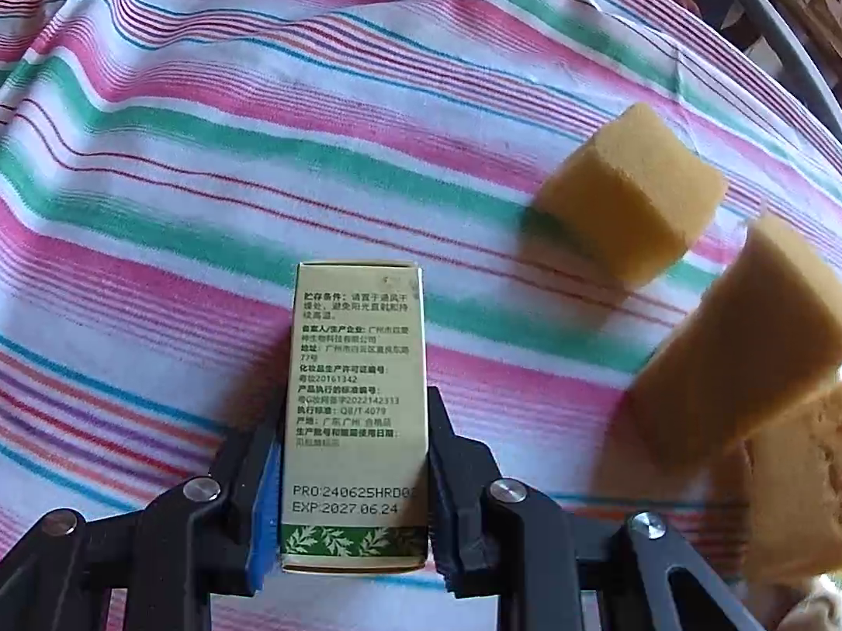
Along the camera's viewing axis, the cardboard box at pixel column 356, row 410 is 10 cm out.
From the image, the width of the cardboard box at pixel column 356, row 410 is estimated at 3 cm.
